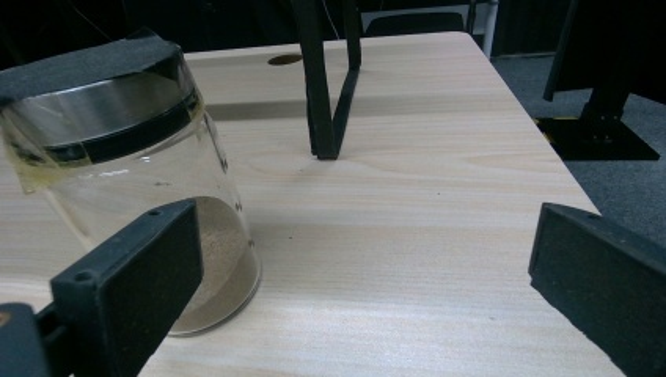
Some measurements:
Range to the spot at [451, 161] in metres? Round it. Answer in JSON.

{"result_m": 0.23}

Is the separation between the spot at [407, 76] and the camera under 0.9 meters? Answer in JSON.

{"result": true}

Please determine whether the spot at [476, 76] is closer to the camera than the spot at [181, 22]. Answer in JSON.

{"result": true}

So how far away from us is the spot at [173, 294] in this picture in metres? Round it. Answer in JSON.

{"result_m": 0.07}

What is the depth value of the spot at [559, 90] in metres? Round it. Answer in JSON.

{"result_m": 1.16}

